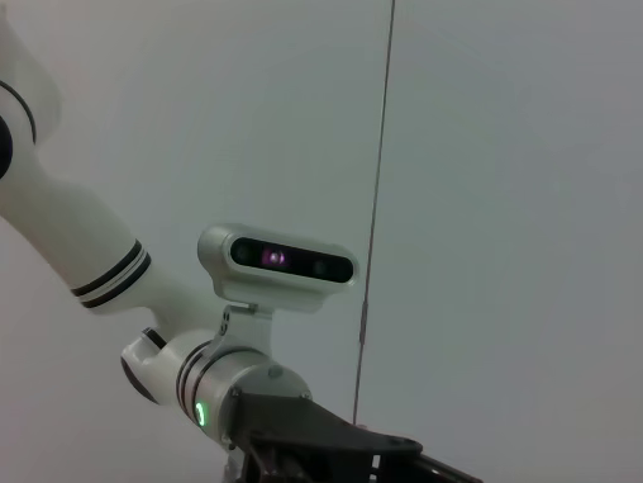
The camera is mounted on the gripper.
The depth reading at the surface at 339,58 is 67.9cm.
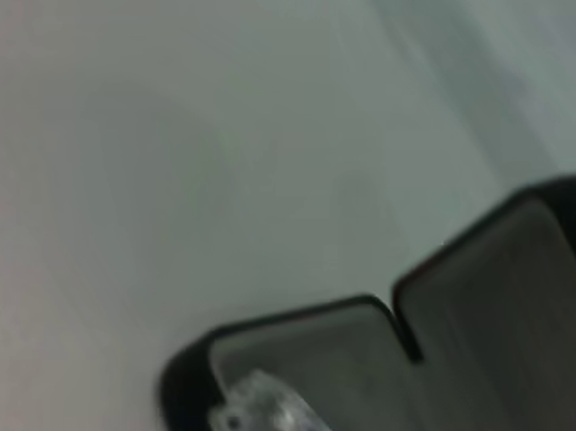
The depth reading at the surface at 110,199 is 21.3cm.
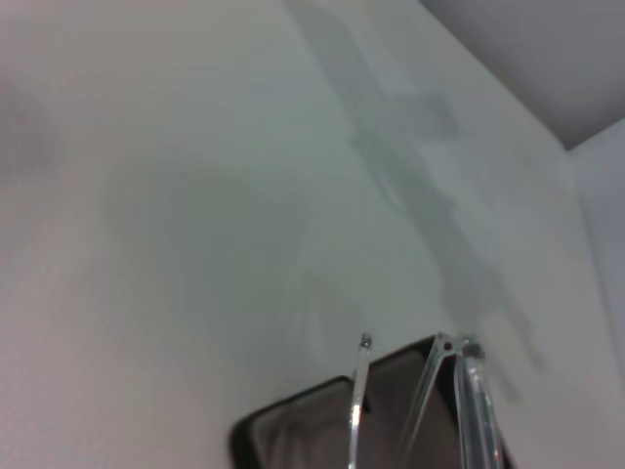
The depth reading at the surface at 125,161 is 24.2cm.
